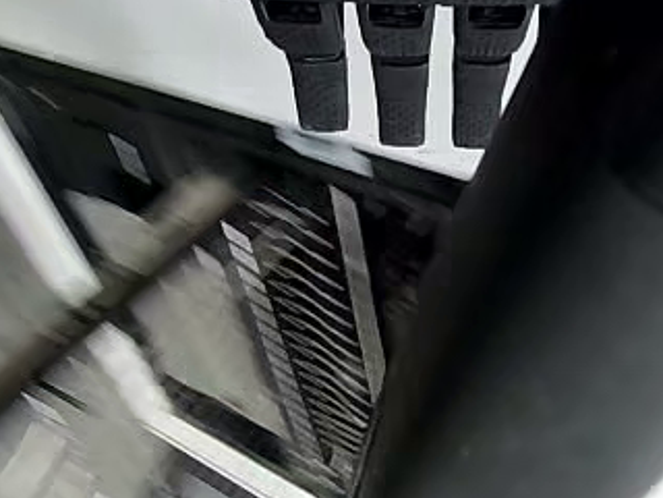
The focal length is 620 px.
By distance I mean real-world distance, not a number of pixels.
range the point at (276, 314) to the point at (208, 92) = 22 cm.
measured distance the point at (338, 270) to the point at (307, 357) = 15 cm.
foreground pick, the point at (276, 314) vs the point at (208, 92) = The point at (208, 92).
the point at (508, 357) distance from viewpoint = 5 cm.
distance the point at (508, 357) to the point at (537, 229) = 1 cm.
